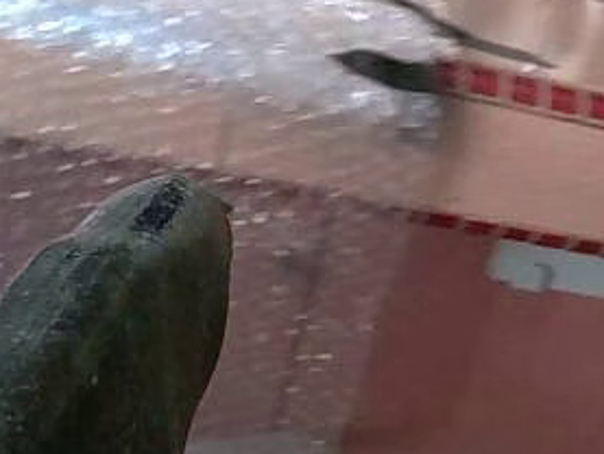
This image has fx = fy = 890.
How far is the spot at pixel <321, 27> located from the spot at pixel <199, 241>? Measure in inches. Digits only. 11.3
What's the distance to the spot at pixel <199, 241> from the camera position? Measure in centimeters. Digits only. 9.4
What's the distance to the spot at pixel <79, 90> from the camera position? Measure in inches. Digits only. 14.5
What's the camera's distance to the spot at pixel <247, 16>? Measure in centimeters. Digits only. 36.9
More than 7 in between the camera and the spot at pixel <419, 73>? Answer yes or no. yes
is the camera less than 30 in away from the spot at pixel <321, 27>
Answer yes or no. yes
